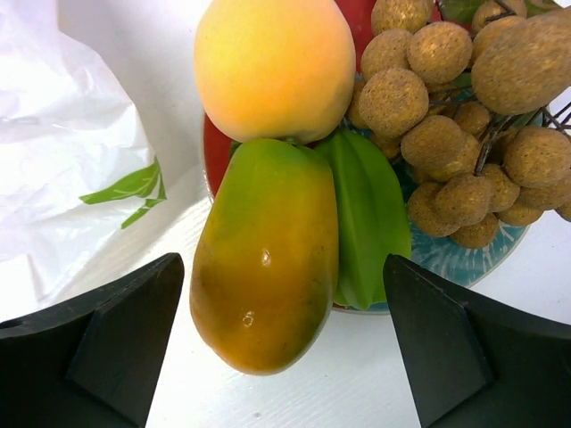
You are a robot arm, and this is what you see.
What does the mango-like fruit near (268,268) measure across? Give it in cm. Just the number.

5.8

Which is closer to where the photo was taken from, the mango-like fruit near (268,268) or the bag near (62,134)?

mango-like fruit

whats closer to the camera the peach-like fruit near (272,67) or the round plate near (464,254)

peach-like fruit

